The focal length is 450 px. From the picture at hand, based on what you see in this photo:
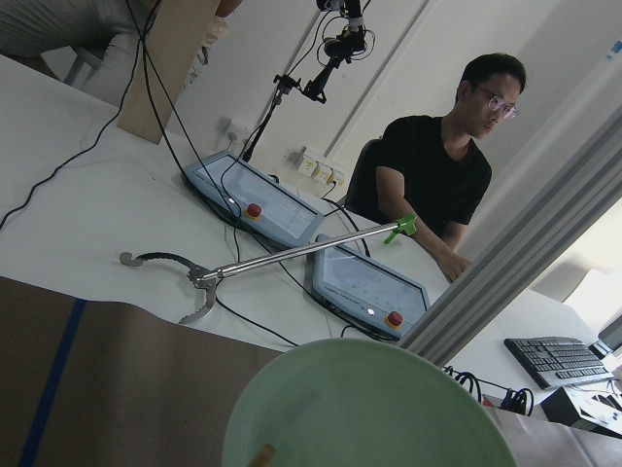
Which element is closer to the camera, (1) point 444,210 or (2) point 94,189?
(2) point 94,189

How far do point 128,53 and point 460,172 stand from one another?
1.124 meters

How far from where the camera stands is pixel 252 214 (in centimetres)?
92.0

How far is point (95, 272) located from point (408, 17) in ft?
6.763

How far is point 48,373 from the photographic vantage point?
1.297 feet

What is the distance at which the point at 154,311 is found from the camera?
2.123ft

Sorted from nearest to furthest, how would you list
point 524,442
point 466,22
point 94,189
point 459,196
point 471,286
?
point 471,286 < point 524,442 < point 94,189 < point 459,196 < point 466,22

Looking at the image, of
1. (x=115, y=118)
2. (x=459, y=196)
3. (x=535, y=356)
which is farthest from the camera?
(x=459, y=196)

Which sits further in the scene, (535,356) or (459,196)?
(459,196)

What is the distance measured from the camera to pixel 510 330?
1.254m

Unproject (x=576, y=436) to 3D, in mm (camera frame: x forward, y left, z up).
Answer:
(785, -463, -349)

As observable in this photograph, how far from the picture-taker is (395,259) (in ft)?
3.989

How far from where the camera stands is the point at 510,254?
1.583 ft

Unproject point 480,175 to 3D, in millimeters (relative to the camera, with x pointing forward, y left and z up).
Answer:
(1625, -607, 218)

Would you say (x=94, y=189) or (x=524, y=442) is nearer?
(x=524, y=442)

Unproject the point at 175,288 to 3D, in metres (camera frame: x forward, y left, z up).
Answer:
(0.708, 0.213, -0.082)

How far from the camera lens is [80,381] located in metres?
0.405

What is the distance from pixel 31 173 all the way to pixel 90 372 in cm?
47.0

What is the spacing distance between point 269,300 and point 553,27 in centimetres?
222.3

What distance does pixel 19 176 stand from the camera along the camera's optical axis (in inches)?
28.28

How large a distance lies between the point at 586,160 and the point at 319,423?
35.4 centimetres

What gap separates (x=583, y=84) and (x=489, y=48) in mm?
493

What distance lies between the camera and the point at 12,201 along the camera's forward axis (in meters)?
0.671
